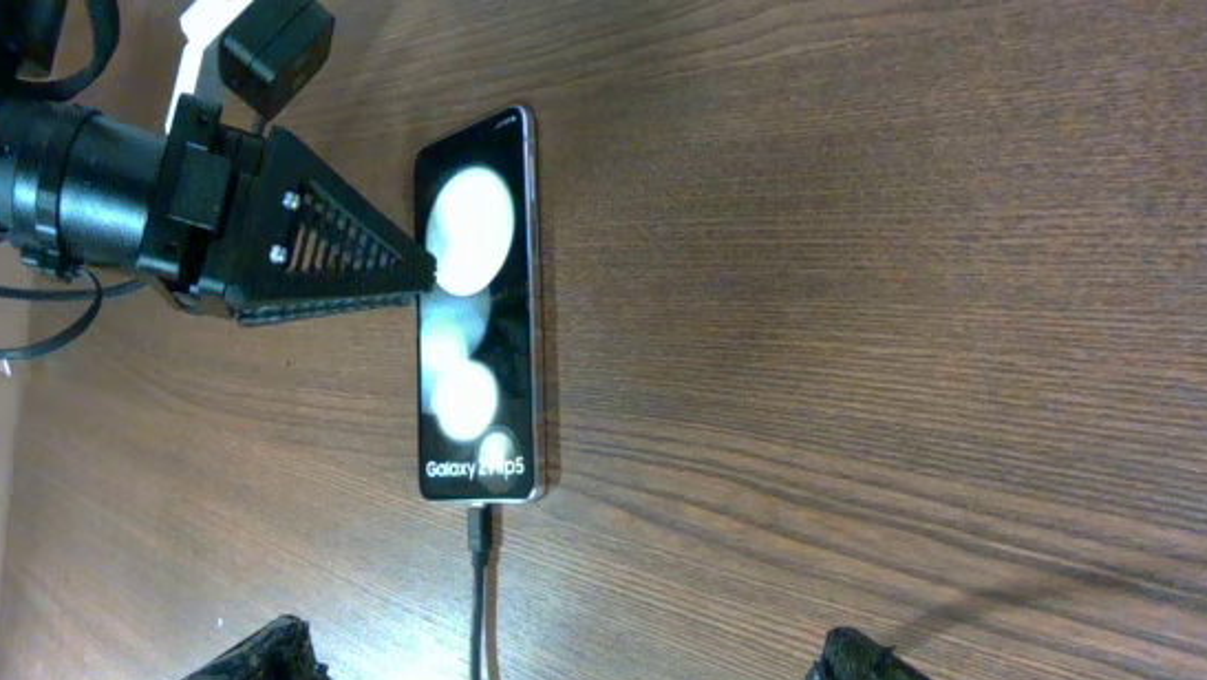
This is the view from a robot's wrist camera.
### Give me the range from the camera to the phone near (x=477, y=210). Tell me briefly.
From the lens, the phone near (x=477, y=210) is about 12.4 inches away.

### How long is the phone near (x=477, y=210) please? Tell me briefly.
The longest visible dimension of the phone near (x=477, y=210) is 6.5 inches.

